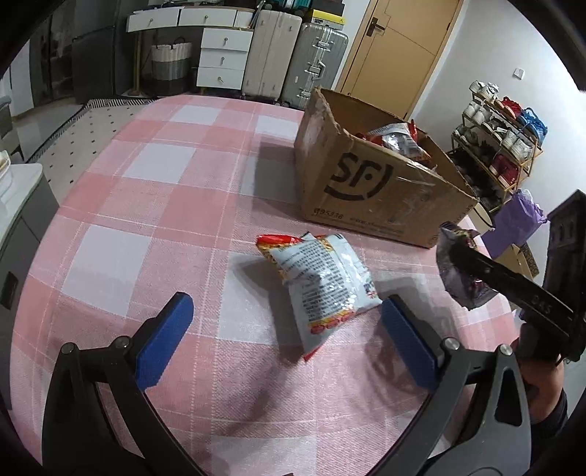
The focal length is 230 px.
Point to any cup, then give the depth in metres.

I can't tell, because I don't see any cup.

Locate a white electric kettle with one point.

I don't see a white electric kettle.

What's the camera depth reading for the point at [210, 344]?

About 0.169 m from the camera.

Check whether the distance from the camera to the box near [366, 183] exceeds 0.16 m. Answer yes or no.

yes

hey which is further back, the point at [295, 215] or the point at [288, 173]

It's the point at [288, 173].

